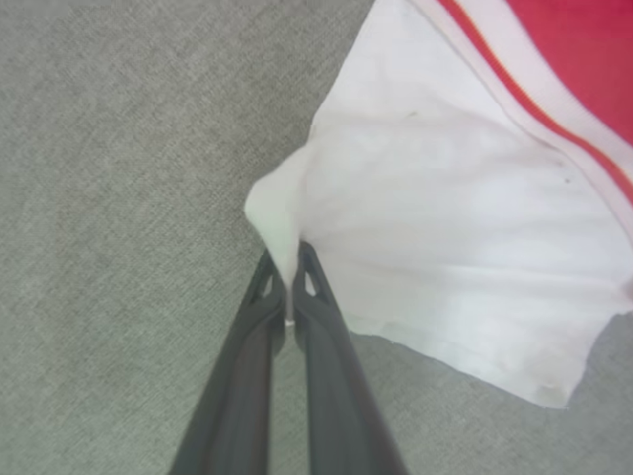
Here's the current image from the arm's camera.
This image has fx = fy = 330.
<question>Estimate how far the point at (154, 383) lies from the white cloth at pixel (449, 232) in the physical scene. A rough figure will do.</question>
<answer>12 cm.</answer>
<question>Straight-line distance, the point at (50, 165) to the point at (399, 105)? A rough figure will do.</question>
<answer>13 cm.</answer>
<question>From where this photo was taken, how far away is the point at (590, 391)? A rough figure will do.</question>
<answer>13 cm.</answer>
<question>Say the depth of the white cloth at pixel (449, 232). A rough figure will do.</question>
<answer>12 cm.</answer>
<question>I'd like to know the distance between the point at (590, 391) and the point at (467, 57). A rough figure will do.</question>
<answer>14 cm.</answer>
